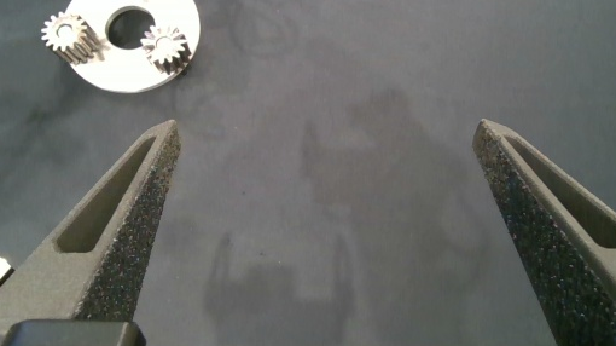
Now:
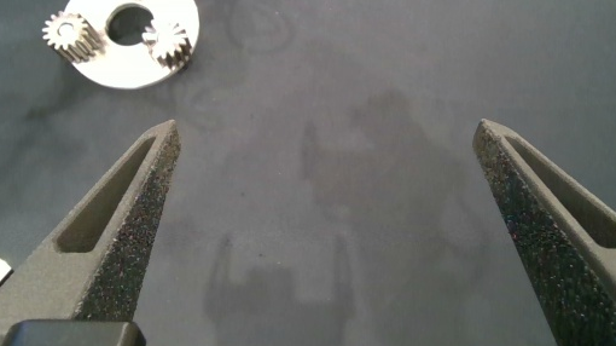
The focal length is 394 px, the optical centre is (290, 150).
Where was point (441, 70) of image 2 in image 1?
[442, 69]
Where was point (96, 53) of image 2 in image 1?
[94, 55]
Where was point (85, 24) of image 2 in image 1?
[84, 26]
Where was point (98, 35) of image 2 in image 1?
[97, 37]
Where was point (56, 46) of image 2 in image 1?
[54, 47]
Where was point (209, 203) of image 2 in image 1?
[210, 202]
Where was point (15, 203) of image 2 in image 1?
[15, 202]
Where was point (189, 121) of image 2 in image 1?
[189, 120]
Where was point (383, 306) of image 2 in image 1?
[384, 305]
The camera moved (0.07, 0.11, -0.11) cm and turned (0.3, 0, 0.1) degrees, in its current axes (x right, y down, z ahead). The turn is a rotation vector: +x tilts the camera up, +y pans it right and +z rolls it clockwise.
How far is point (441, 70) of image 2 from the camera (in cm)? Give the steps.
Same point in image 1: (442, 69)
Lens distortion: small
With the camera's turn undone = (442, 69) rotated by (-0.3, 0, -0.1) degrees = (442, 71)
Disparity in x = 442 - 441 = 1 px, too small to triangulate
Depth by eye: about 40.8 cm
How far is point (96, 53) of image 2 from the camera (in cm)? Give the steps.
Same point in image 1: (94, 55)
Lens distortion: small
With the camera's turn undone = (94, 55) rotated by (-0.3, 0, -0.1) degrees = (94, 58)
Disparity in y = 58 - 53 = 5 px, too small to triangulate
Depth by eye: about 38.7 cm
